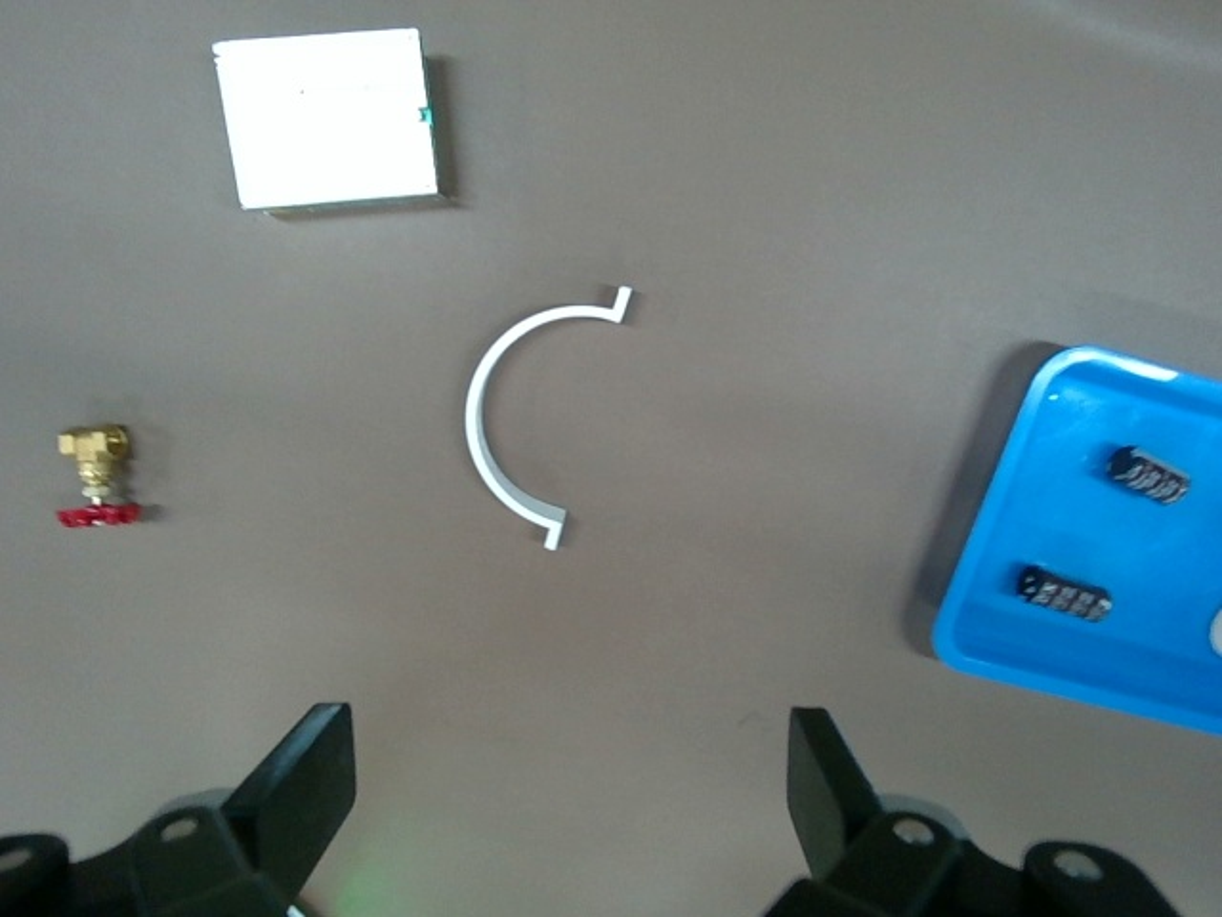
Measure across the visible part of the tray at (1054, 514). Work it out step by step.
Actual span ≈ 26.3 cm
Edges: (1073, 698), (1154, 366)
Span in pixels = √((1154 - 1073)² + (698 - 366)²) = 342 px
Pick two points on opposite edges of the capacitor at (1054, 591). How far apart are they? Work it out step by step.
Actual span ≈ 7.3 cm
Edges: (1018, 579), (1110, 610)
Span in pixels = √((1110 - 1018)² + (610 - 579)²) = 97 px
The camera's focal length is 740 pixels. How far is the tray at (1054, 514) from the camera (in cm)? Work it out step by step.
Distance from the camera = focal length × actual span / span in pixels = 740 × 26.3 / 342 = 56.9 cm
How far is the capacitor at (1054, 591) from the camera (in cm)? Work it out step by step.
Distance from the camera = focal length × actual span / span in pixels = 740 × 7.3 / 97 = 55.7 cm
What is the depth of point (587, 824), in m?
0.642
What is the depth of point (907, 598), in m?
0.599
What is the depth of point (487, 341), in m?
0.543
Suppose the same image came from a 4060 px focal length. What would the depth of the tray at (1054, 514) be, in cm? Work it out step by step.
Distance from the camera = focal length × actual span / span in pixels = 4060 × 26.3 / 342 = 312.2 cm
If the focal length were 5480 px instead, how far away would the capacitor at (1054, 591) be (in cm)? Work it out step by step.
Distance from the camera = focal length × actual span / span in pixels = 5480 × 7.3 / 97 = 412.4 cm
